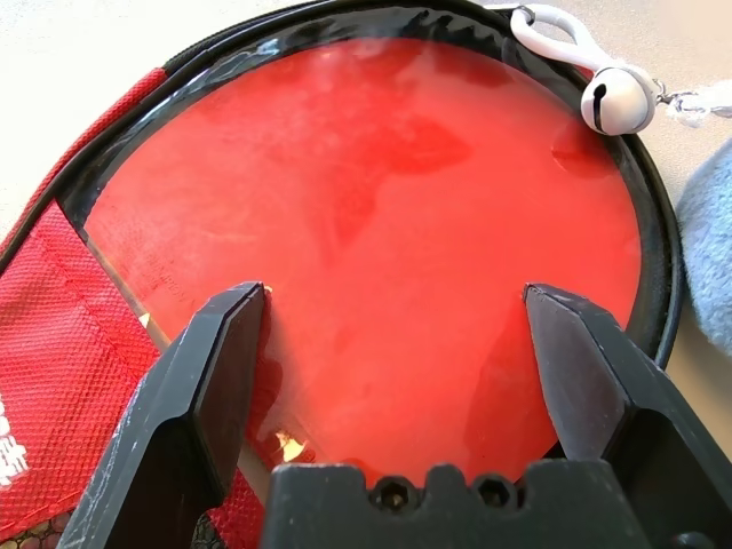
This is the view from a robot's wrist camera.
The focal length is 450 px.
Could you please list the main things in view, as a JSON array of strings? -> ["round red item with black edging", "red mesh fabric", "white bell on a white loop", "fluffy pale-blue item", "black gripper jaws", "pale surface"]
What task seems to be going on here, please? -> Possibly reaching to grasp the round red item
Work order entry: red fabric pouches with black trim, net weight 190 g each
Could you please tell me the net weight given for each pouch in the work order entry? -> 190 g
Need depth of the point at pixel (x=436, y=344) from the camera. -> 120 mm
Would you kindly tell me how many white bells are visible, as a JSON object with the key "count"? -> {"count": 1}
